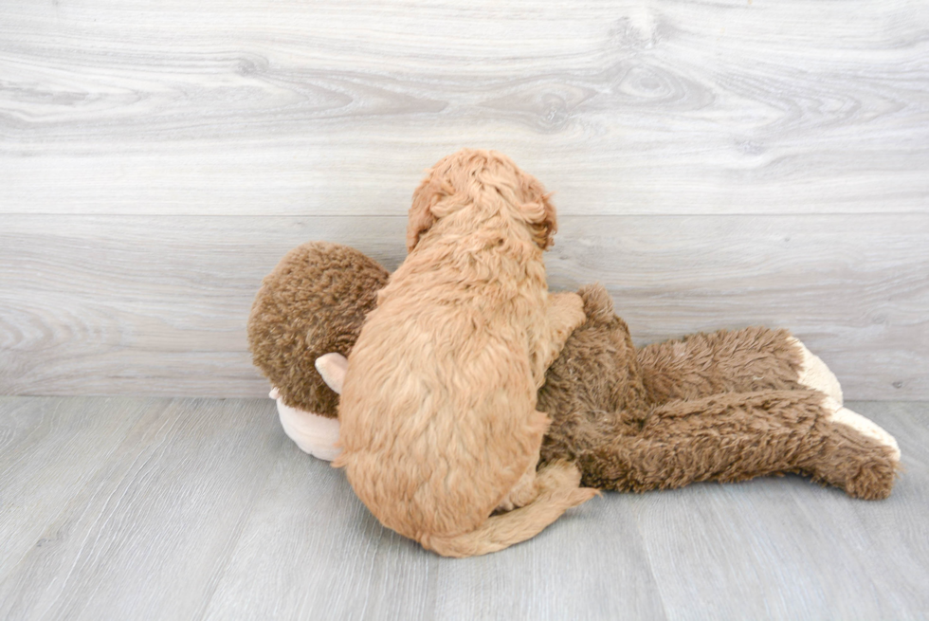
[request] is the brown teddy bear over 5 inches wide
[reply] Yes
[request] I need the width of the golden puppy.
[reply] 5.7 inches
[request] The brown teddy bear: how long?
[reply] 22.1 inches
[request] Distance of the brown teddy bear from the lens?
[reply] 27.9 inches
